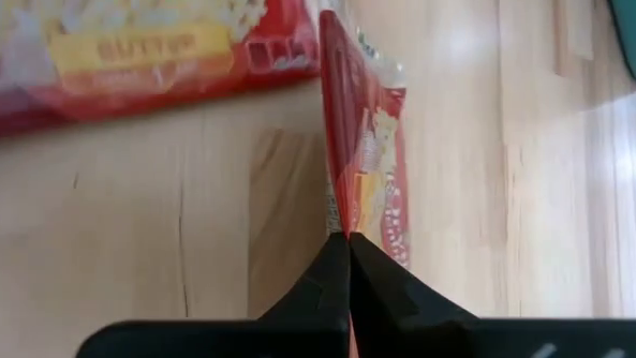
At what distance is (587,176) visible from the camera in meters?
0.299

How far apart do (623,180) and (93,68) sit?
0.428 metres

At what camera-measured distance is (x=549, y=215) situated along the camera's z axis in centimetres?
26.8

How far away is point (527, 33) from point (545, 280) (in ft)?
0.628

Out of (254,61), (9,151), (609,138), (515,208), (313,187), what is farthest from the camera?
(609,138)

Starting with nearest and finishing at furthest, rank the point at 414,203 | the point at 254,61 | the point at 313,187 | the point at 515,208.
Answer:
1. the point at 254,61
2. the point at 313,187
3. the point at 414,203
4. the point at 515,208

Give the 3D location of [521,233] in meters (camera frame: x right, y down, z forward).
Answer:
(0.148, 0.039, 0.250)

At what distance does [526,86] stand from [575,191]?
0.101 meters

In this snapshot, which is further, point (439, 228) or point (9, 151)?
point (439, 228)

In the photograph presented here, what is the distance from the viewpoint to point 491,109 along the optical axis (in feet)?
0.802

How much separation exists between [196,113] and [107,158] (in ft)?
0.128

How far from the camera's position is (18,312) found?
11.6cm

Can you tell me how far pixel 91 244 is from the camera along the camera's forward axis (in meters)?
0.128

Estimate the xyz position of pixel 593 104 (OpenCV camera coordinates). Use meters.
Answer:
(0.250, -0.068, 0.314)

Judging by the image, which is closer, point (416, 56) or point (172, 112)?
point (172, 112)

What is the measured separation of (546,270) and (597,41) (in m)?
0.228

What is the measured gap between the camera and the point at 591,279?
0.290 metres

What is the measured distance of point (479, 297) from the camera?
0.224 m

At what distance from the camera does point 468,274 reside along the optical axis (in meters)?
0.220

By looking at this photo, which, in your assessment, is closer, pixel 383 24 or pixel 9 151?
pixel 9 151

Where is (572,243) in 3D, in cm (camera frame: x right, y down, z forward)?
(20.7, 5.3, 28.0)

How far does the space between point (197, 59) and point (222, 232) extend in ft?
0.237

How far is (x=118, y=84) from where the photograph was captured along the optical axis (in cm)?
12.6
